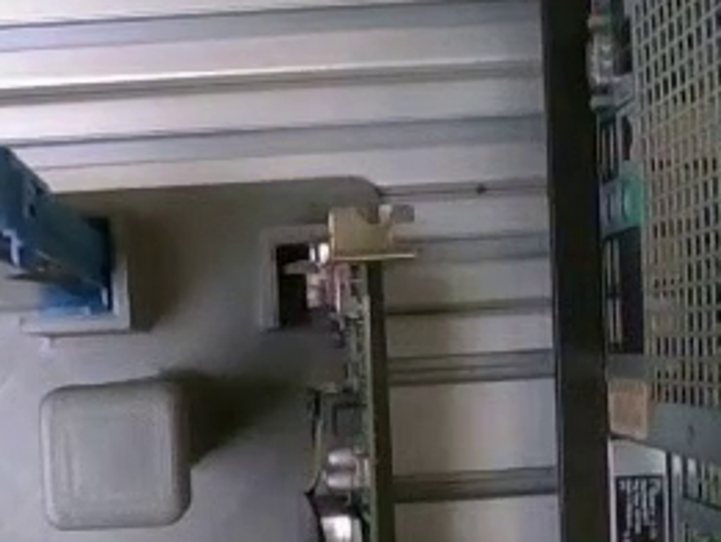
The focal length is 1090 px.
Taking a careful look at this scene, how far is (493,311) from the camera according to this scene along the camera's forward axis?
0.36 metres

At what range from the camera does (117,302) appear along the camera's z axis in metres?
0.31

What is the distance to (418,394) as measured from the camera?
1.188 ft

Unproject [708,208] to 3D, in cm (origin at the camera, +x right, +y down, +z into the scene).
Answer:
(8.3, -1.4, 26.7)

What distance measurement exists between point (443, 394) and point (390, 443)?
35 millimetres

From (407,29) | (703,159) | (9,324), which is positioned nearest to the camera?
(703,159)

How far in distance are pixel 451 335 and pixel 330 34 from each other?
10.8cm

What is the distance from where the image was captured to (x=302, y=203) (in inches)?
14.11

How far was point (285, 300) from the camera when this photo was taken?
0.32 meters

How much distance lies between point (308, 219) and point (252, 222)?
0.059 ft

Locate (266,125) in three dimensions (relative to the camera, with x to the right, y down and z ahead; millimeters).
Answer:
(-32, -48, 366)

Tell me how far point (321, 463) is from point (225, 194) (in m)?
0.10

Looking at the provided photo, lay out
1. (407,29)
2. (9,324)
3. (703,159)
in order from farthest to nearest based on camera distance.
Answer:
(407,29) → (9,324) → (703,159)

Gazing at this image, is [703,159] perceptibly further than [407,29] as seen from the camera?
No

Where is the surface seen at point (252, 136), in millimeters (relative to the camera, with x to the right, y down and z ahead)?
(-36, -44, 366)

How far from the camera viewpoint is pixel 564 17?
0.35 m

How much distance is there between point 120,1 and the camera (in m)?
0.37

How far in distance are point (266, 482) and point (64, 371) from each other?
0.07 metres

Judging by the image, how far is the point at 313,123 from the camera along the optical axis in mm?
367

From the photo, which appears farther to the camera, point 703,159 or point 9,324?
point 9,324

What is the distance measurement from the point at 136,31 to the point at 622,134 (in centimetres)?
16.1

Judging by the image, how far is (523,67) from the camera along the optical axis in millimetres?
371
